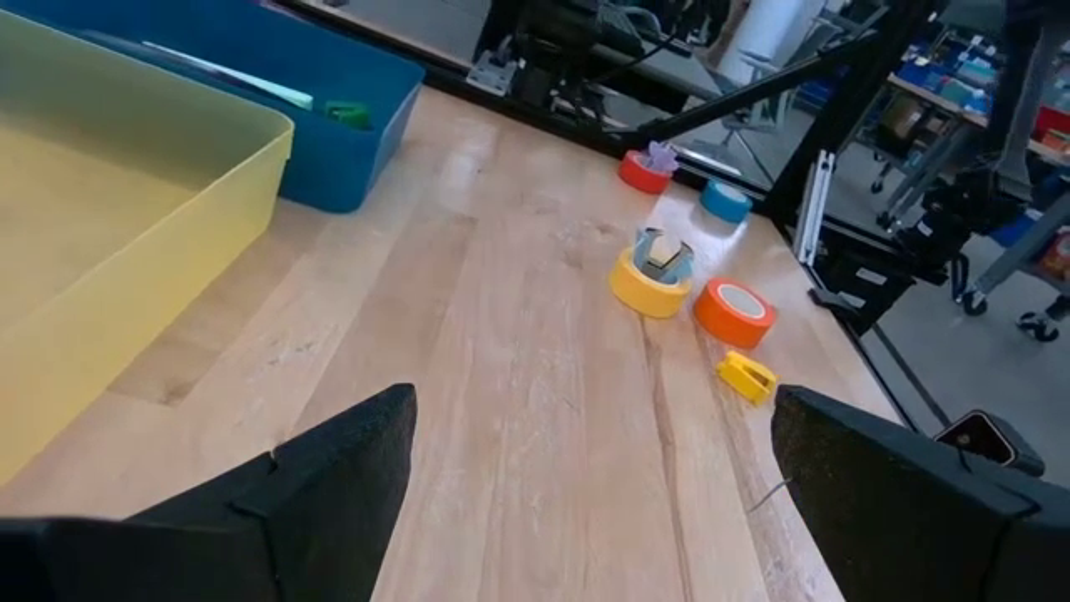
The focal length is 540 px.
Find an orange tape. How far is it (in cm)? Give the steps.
Position in the image: (733, 311)
Edges: (701, 292), (765, 335)
Size in the image = √((765 - 701)² + (335 - 292)²) = 77 px
True size ≈ 6.0 cm
Depth = focal length × true size / size in the image = 540 × 6.0 / 77 = 42.1 cm
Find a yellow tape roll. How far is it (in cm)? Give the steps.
Position in the image: (652, 298)
Edges: (614, 269), (682, 305)
Size in the image = √((682 - 614)² + (305 - 269)²) = 77 px
True size ≈ 6.0 cm
Depth = focal length × true size / size in the image = 540 × 6.0 / 77 = 42.1 cm
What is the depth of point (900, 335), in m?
2.708
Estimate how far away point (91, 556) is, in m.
0.039
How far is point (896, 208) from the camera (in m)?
3.909
